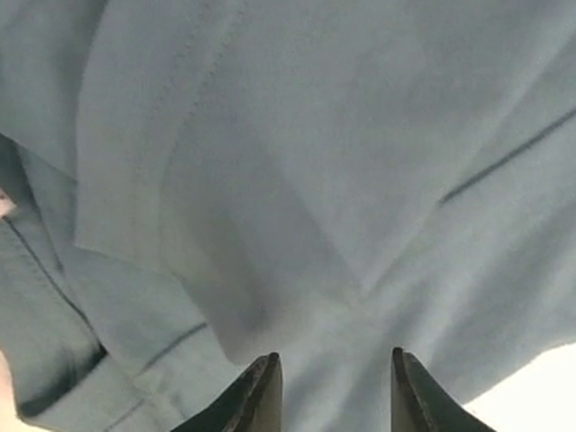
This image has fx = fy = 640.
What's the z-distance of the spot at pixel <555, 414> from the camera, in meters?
The spot at pixel <555, 414> sits about 0.23 m away.
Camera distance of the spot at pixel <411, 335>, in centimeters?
I'd say 20 cm.
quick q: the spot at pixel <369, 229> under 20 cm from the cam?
yes
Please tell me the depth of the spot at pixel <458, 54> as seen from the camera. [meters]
0.15 m.
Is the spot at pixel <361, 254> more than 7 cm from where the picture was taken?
yes
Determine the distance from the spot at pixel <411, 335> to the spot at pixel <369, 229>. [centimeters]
My estimate is 6 cm.
